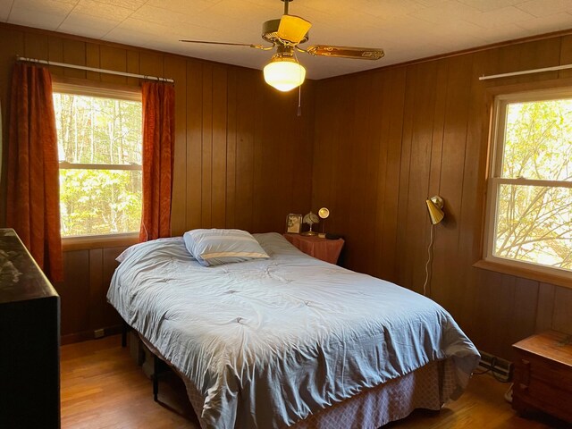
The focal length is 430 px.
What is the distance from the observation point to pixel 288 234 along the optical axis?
430cm

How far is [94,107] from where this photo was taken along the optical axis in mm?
3383

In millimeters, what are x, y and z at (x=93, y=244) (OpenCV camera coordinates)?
(-1543, 240, 3418)

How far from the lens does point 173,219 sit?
3768 mm

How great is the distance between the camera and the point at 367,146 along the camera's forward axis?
4066 mm

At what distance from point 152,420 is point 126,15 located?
2450 millimetres

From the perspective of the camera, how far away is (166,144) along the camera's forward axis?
141 inches

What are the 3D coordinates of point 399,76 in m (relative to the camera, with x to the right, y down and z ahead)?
(1.00, -1.22, 3.78)

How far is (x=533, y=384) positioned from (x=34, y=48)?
13.1 feet

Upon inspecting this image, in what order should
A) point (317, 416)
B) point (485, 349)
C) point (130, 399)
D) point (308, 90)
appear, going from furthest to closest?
point (308, 90), point (485, 349), point (130, 399), point (317, 416)

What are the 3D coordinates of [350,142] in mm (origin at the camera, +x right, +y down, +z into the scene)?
(642, -713, 4227)

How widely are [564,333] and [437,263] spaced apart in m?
1.01

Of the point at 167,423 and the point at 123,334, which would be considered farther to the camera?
the point at 123,334

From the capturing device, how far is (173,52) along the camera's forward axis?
3.56 meters

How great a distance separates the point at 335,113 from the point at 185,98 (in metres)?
1.53

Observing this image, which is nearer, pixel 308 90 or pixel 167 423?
pixel 167 423

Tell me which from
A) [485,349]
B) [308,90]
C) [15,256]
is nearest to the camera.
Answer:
[15,256]

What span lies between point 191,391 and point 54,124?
2203 mm

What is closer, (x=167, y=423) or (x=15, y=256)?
(x=15, y=256)

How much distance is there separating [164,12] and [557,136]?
2.70 metres

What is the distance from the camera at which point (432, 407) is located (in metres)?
2.55

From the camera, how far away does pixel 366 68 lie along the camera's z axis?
3967 mm

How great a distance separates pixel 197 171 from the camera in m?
3.88
